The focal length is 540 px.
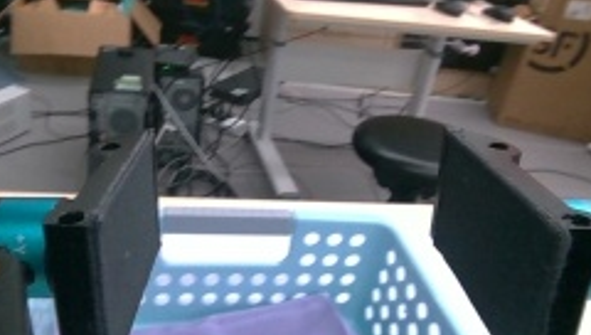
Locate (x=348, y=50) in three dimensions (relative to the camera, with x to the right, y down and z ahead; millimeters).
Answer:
(187, -424, 1958)

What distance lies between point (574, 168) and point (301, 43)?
1334 millimetres

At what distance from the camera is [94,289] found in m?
0.075

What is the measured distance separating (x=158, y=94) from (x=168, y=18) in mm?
1248

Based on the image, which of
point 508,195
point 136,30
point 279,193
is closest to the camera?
point 508,195

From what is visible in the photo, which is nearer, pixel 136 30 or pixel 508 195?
pixel 508 195

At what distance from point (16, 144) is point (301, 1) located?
1.113 meters

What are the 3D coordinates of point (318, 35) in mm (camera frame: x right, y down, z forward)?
(82, -488, 1992)

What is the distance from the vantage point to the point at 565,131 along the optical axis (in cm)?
266.6

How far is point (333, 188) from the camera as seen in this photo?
6.195ft

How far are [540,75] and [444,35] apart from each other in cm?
129.2

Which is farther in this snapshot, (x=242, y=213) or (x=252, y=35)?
(x=252, y=35)

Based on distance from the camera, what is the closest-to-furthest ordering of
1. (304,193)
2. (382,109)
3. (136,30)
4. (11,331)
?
(11,331), (304,193), (136,30), (382,109)

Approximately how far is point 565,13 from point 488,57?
44.7 centimetres

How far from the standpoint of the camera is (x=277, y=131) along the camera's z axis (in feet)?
7.213

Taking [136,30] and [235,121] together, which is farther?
[136,30]

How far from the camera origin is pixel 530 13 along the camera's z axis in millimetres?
2485

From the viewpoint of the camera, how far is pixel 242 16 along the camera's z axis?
2.773m

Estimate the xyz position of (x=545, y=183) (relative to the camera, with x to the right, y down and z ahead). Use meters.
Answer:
(0.991, 0.064, 2.218)

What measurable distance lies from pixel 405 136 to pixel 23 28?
1775 mm

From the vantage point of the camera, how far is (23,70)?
2.323 meters

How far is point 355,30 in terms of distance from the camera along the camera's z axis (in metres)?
2.101

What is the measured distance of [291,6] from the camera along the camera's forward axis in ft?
4.521
